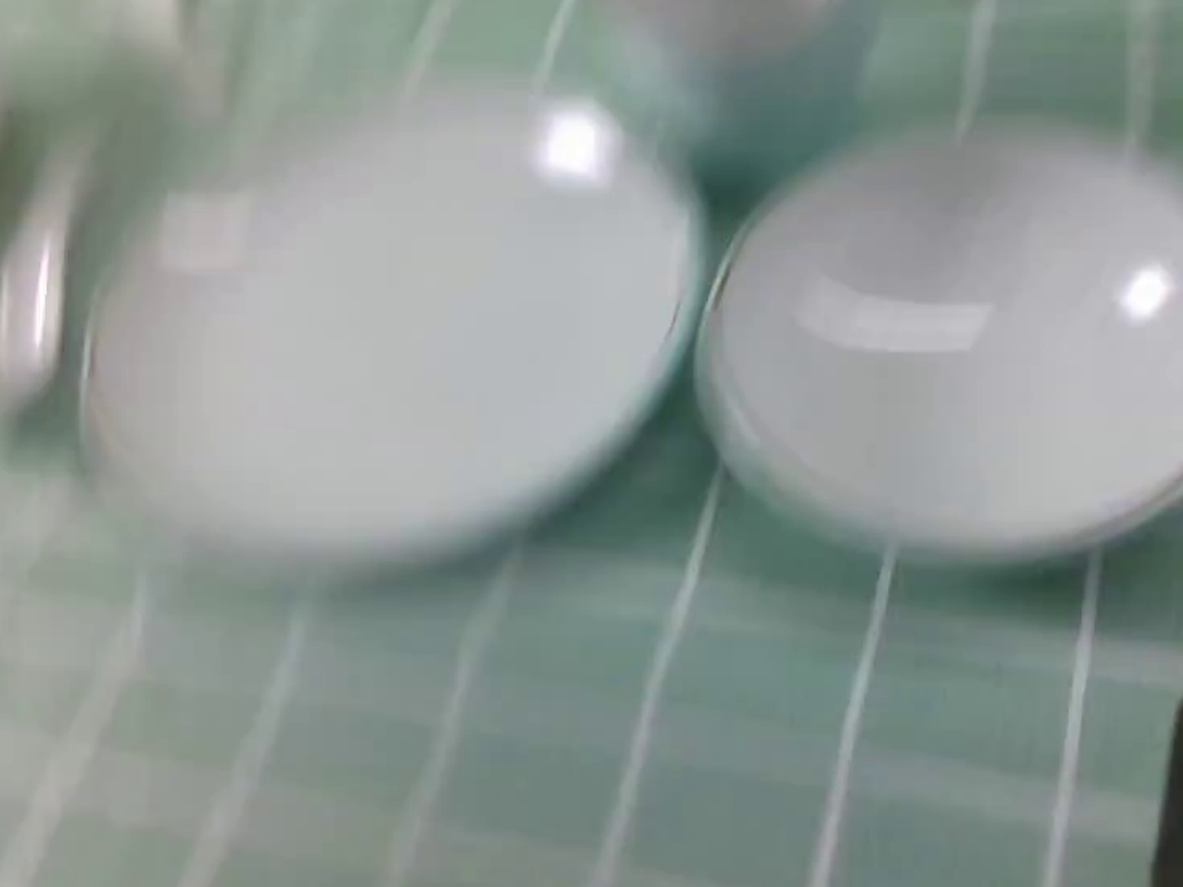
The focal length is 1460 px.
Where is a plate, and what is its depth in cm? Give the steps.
Position in the image: (396, 316)
Edges: (99, 463), (699, 216)
Size in pixels = √((699 - 99)² + (463 - 216)²) = 649 px
Real size ≈ 18.4 cm
Distance from the camera = focal length × real size / size in pixels = 1460 × 18.4 / 649 = 41.4 cm
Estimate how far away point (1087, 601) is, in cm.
34.6
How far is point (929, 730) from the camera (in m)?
0.34
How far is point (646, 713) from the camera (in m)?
0.35
